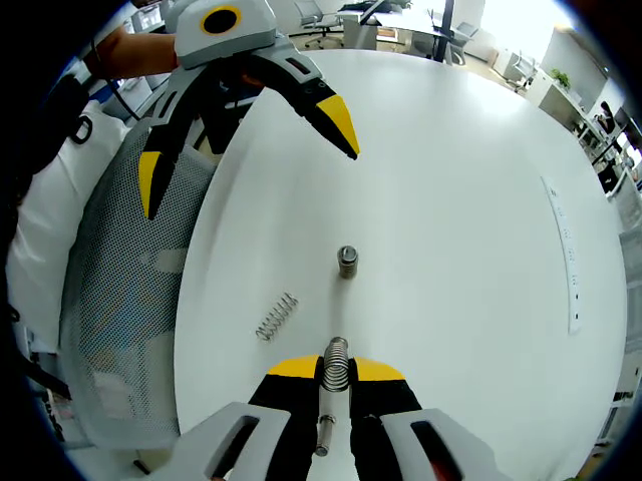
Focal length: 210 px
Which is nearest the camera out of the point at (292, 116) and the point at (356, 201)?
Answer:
the point at (356, 201)
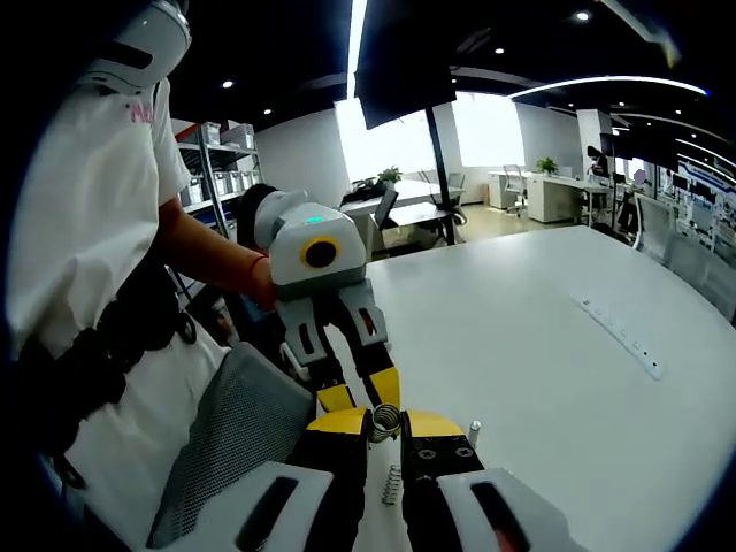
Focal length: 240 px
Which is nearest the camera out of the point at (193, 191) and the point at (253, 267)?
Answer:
the point at (253, 267)
